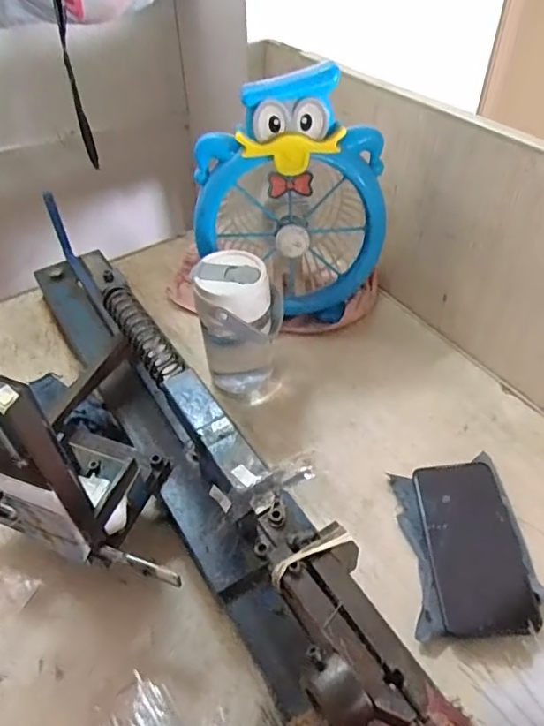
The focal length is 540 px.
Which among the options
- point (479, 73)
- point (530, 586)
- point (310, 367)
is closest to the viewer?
point (530, 586)

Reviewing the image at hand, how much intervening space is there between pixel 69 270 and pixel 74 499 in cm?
45.7

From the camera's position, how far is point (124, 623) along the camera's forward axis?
474 millimetres

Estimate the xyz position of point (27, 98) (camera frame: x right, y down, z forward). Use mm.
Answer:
(-439, -476, 966)

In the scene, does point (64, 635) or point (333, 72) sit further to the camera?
point (333, 72)

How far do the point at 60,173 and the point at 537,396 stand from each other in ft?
3.058

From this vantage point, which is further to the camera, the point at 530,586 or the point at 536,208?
the point at 536,208

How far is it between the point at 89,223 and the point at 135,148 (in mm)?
184

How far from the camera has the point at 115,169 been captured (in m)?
1.119

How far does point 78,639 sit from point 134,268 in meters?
0.511

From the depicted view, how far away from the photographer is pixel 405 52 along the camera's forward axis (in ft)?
4.190

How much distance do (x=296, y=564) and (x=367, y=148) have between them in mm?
468

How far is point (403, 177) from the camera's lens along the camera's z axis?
665 millimetres

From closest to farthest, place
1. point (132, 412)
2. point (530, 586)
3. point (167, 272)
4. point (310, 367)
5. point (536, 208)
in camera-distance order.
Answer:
1. point (530, 586)
2. point (536, 208)
3. point (132, 412)
4. point (310, 367)
5. point (167, 272)

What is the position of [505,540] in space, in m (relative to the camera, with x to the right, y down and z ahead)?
(0.211, 0.160, 0.484)

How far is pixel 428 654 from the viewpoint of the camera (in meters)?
0.446

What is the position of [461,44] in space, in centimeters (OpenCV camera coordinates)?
(48.2, -81.0, 136.4)

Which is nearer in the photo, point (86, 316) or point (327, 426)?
point (327, 426)

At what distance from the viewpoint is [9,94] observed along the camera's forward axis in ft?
3.046

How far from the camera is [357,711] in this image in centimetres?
28.3

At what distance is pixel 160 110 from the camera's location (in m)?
1.104

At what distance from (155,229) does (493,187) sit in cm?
87.9

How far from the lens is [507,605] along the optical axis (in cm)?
45.0
